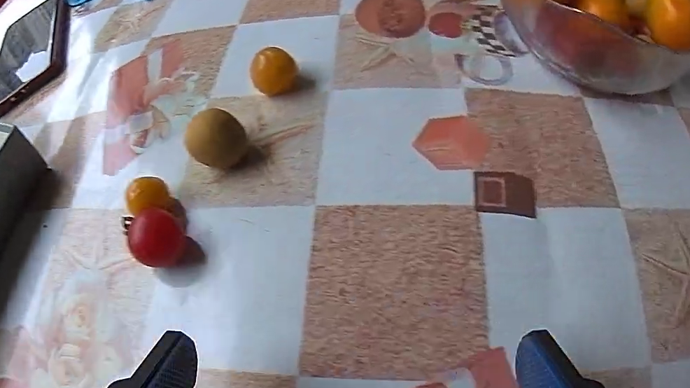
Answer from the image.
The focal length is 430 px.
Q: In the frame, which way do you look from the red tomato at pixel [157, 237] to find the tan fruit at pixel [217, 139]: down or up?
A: Up
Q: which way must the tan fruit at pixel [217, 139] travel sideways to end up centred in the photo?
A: Right
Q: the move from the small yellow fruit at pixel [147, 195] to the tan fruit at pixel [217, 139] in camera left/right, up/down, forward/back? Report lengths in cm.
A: 2.8 cm to the right / 2.3 cm up / 0.8 cm forward
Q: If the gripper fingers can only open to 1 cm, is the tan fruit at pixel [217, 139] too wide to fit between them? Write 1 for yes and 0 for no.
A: 1
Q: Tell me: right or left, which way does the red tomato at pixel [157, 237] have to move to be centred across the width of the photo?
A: Right
